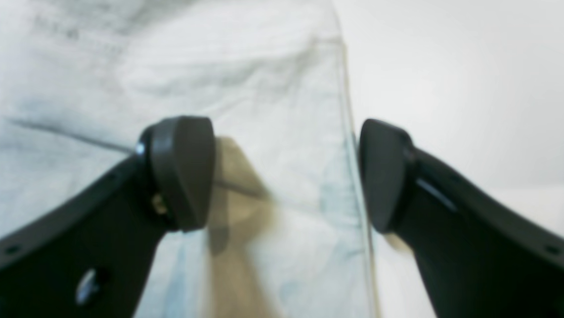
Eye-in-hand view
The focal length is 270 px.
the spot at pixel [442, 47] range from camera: 0.12m
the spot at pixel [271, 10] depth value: 0.13m
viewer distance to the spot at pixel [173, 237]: 0.10m
